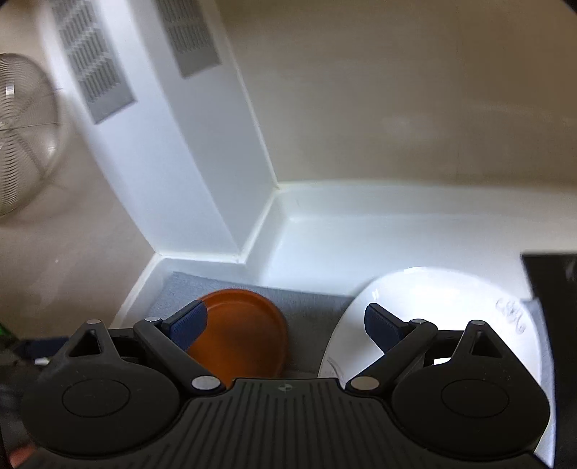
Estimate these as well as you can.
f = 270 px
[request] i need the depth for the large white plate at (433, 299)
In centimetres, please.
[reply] 24.3 centimetres
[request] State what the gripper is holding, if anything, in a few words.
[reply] Nothing; its jaws are open.
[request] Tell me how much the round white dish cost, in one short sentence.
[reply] I can't tell the white dish's price from this photo.
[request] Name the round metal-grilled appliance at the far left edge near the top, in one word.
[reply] Fan
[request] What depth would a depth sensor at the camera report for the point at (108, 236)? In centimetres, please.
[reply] 28.3 centimetres
